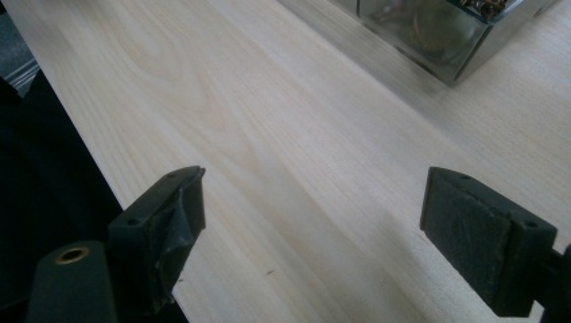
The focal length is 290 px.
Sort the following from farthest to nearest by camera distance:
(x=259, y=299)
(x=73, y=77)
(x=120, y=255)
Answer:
(x=73, y=77), (x=259, y=299), (x=120, y=255)

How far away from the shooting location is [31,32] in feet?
0.660

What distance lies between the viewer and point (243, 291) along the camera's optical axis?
0.404 ft

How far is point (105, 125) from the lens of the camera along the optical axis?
16.4cm

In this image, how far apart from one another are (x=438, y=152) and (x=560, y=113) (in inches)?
2.28

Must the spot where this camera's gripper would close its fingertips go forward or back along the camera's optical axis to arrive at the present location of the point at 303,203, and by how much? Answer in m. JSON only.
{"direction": "forward", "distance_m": 0.020}

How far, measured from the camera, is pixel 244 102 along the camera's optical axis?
15.7 centimetres

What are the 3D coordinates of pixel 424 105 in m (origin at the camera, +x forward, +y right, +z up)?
(0.142, 0.068, 0.027)

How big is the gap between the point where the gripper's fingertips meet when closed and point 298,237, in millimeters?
31

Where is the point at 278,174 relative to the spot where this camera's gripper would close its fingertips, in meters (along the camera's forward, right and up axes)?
(0.027, -0.012, 0.000)

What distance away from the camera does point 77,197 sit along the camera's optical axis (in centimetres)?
20.3

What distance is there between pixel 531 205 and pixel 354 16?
12.8cm

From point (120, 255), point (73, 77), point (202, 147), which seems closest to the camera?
point (120, 255)

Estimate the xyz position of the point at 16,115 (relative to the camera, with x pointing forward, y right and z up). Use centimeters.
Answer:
(24.7, -22.7, 3.9)

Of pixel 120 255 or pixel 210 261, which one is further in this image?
pixel 210 261

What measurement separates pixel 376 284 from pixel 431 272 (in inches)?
0.88

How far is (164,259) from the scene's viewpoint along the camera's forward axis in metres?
0.069

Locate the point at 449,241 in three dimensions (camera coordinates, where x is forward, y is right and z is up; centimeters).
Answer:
(8.2, 4.6, -2.3)

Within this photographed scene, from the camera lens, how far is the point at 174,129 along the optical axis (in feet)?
0.514

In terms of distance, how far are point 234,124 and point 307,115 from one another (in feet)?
0.125

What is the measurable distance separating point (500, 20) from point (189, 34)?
15.9cm

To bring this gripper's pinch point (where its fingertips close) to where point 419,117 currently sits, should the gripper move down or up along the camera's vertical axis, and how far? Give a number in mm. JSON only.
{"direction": "up", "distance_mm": 27}

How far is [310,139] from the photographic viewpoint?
14.4 centimetres

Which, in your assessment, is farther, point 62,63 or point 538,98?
point 62,63

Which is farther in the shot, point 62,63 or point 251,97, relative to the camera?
point 62,63

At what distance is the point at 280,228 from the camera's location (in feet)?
0.428

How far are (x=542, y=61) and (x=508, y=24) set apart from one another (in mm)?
46
